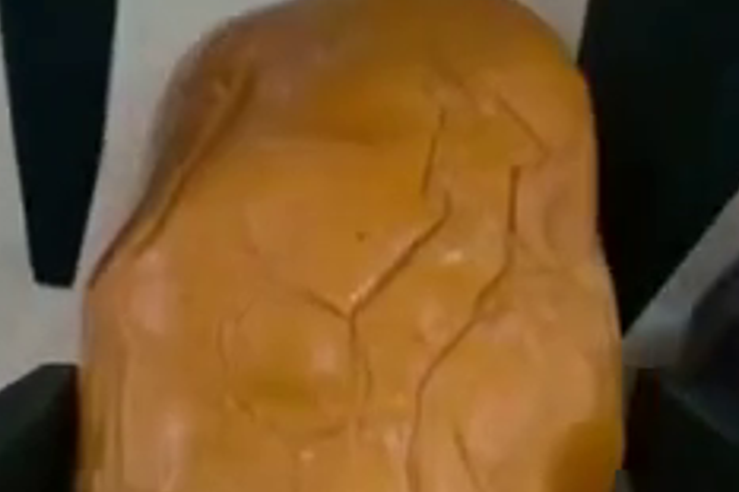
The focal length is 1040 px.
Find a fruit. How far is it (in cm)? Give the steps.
Location: (340, 357)
Edge pixels: (80, 385), (620, 385)
Apparent size = 620 - 80 = 540 px
Actual size ≈ 4.6 cm
Distance from the camera = focal length × actual size / apparent size = 1040 × 4.6 / 540 = 8.9 cm
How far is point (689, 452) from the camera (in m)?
0.093
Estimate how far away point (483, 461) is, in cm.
8.2
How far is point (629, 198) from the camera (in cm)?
11.1
